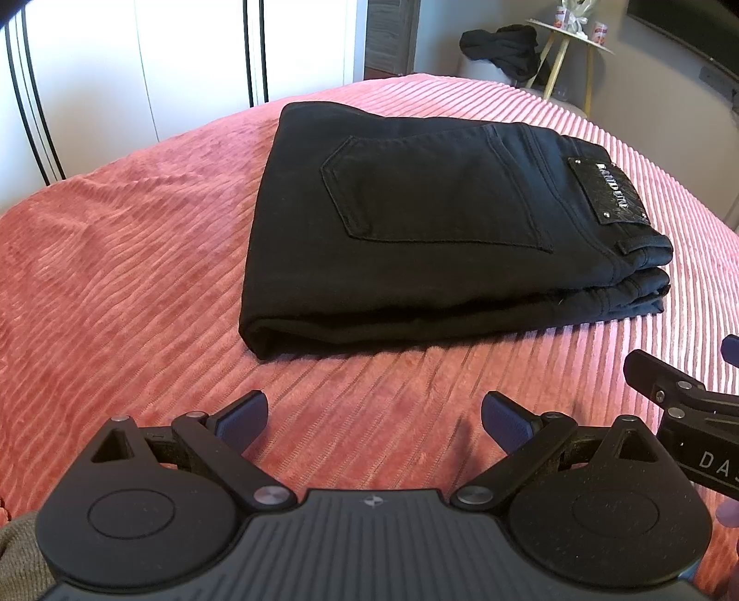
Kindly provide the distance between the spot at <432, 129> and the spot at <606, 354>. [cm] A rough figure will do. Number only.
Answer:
24
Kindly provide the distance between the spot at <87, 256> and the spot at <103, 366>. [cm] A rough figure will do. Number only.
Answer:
14
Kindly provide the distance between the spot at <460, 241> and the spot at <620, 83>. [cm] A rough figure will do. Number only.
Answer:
208
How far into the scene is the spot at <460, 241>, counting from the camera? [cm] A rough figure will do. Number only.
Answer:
21
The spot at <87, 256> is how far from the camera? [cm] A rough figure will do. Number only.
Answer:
24
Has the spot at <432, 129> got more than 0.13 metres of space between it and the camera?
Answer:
Yes
